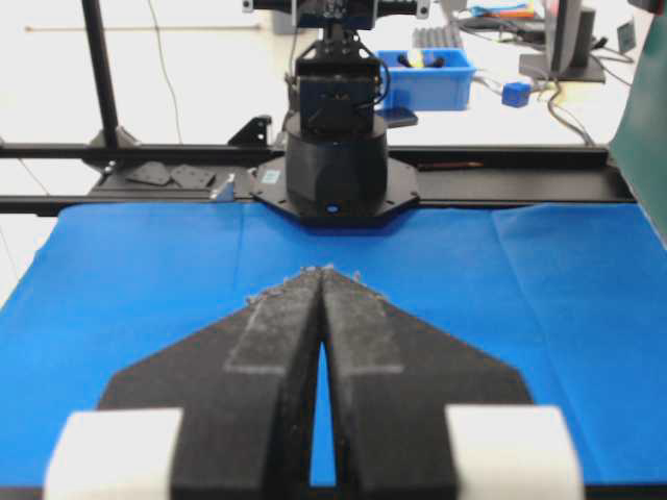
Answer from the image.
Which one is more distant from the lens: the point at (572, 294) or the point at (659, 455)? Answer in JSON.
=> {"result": "point at (572, 294)"}
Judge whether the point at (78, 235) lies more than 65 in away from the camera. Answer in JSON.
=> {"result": false}
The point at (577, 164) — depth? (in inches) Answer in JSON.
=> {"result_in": 33.2}
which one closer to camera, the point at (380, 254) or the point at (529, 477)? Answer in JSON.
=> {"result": "point at (529, 477)"}
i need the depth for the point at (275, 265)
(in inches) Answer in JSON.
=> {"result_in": 25.3}
